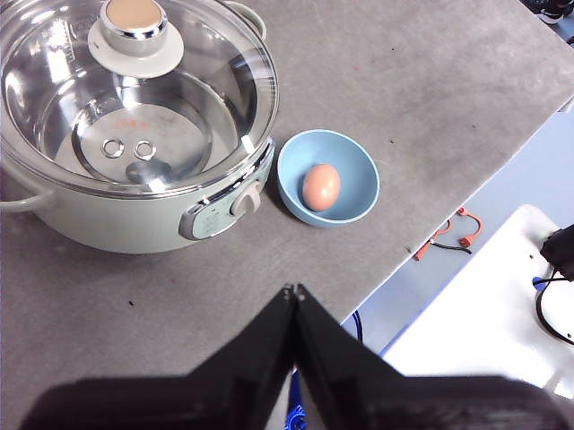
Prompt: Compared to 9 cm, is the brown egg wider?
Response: No.

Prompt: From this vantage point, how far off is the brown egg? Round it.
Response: That's 46 cm.

